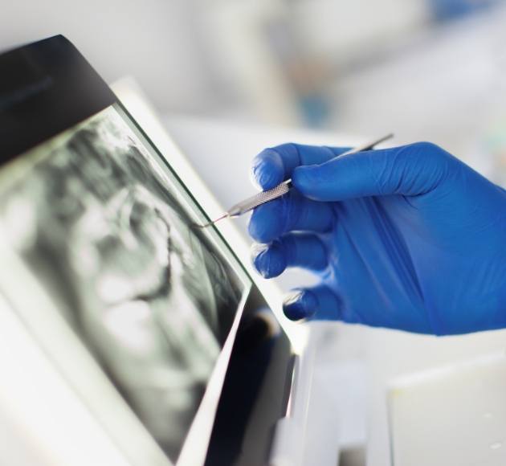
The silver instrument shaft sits 0.398 m from the camera.
